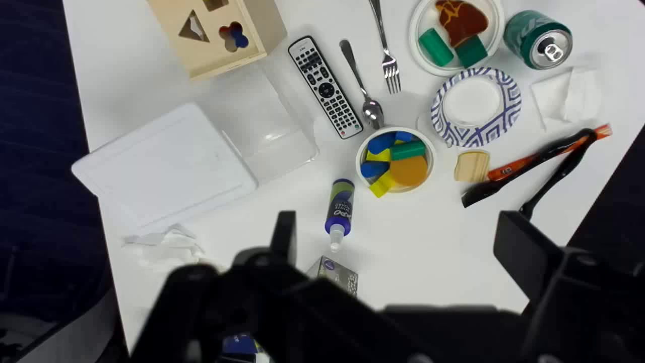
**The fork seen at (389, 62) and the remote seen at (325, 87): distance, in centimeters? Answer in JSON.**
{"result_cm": 12.3}

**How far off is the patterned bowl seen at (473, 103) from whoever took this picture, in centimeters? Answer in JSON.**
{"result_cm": 68.6}

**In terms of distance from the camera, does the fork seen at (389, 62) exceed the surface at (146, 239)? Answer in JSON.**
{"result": false}

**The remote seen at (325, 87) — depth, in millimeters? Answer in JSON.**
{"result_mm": 684}

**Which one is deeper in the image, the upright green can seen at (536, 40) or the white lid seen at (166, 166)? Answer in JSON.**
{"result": "white lid"}

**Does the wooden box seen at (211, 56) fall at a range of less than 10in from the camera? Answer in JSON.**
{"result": false}

